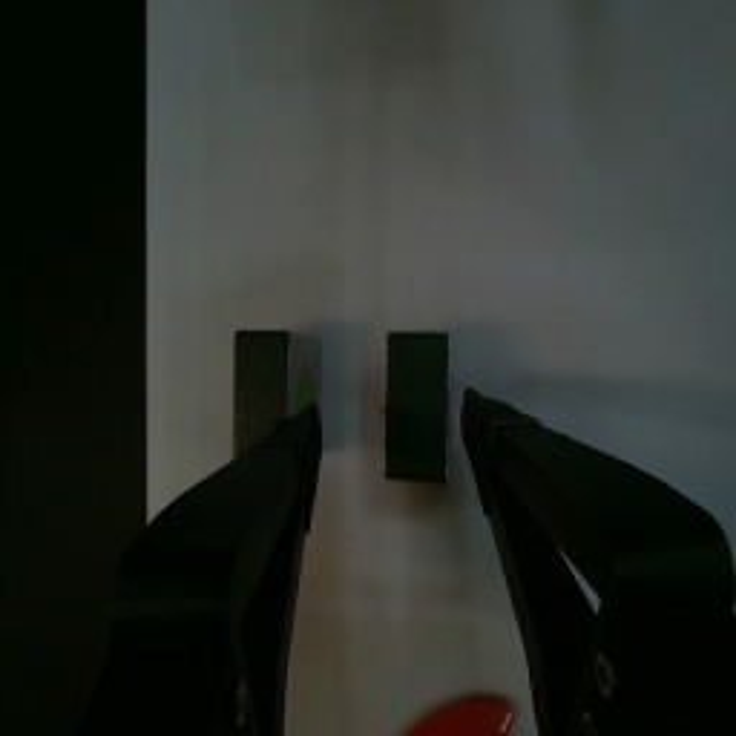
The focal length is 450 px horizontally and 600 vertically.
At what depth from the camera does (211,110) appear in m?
0.193

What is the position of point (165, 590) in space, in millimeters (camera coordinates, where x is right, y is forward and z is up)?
(-32, 70, -26)

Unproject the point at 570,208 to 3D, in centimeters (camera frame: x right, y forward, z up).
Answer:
(7.5, 16.8, 4.5)

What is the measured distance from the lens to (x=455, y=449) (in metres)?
0.175

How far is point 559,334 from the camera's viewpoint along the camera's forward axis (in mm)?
169

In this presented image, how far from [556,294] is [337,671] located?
0.141 meters

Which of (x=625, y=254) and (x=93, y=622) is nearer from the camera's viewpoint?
(x=625, y=254)

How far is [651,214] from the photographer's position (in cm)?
16.4

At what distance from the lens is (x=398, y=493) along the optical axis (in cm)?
17.9

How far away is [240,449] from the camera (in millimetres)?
150

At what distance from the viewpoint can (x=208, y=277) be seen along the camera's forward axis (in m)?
0.192

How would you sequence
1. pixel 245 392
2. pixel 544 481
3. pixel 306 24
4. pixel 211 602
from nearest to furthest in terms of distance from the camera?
pixel 211 602 < pixel 544 481 < pixel 245 392 < pixel 306 24

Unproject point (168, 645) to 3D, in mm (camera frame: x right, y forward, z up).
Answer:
(-32, 70, -32)

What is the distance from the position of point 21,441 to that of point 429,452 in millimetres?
194

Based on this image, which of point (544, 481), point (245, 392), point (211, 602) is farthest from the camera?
point (245, 392)

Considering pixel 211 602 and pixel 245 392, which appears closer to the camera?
pixel 211 602

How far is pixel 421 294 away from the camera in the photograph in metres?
0.177

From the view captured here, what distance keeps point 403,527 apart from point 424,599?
2.2 centimetres

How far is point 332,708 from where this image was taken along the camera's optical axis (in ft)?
0.600

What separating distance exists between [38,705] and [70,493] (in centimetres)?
7.6

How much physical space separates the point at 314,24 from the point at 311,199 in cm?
5.5

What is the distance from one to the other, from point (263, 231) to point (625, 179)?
142 mm

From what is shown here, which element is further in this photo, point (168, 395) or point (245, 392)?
point (168, 395)
